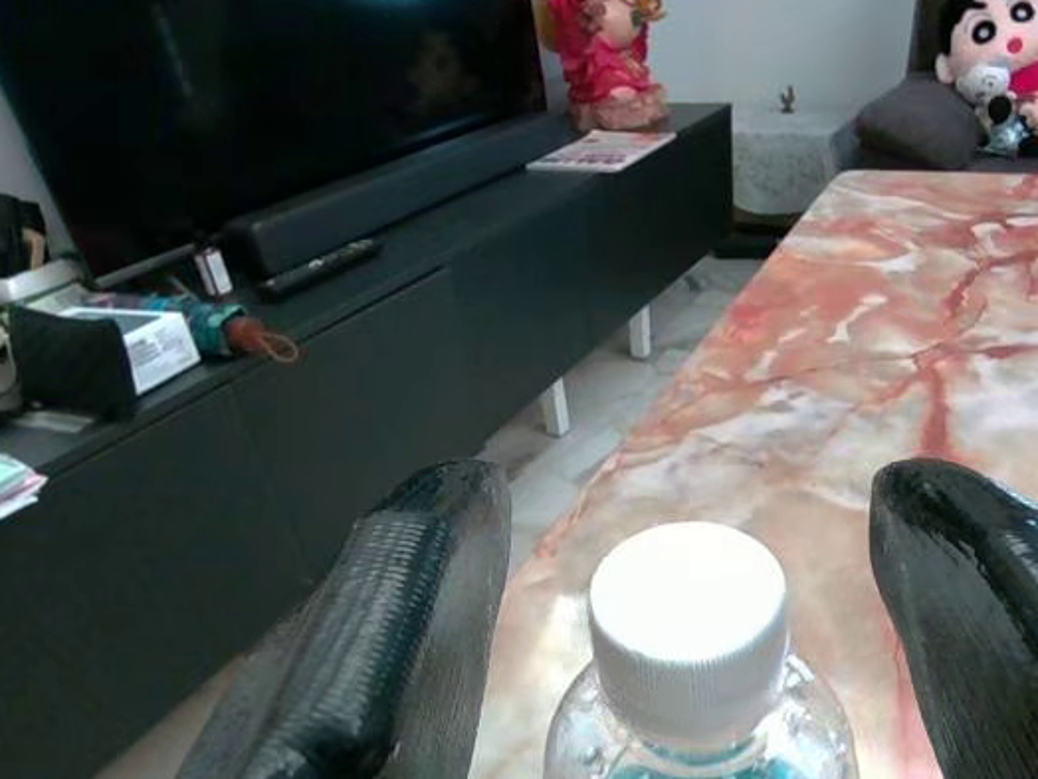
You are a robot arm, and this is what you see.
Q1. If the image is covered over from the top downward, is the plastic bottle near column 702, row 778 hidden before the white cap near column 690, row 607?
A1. No

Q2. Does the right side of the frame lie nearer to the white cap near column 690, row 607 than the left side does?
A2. Yes

